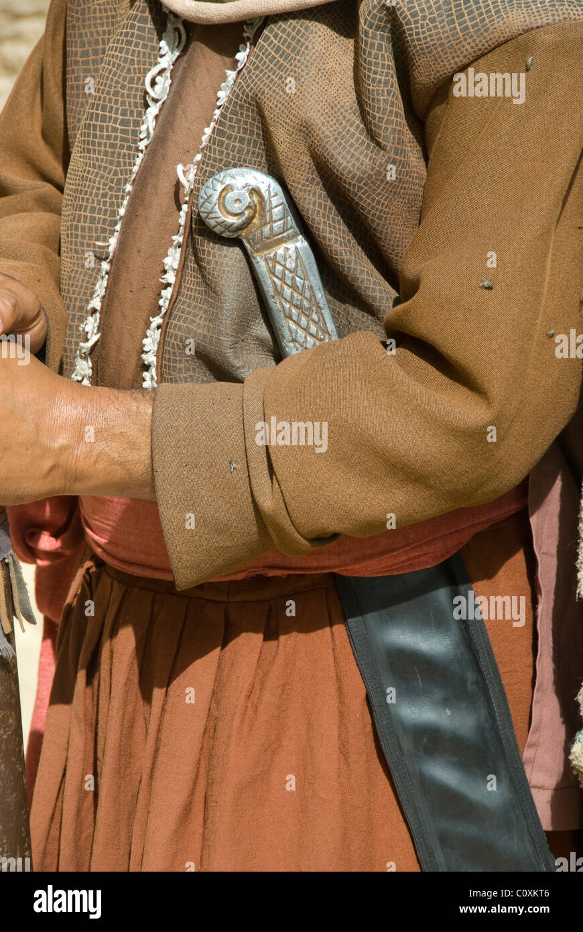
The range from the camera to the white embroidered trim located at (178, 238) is 1.079 meters.
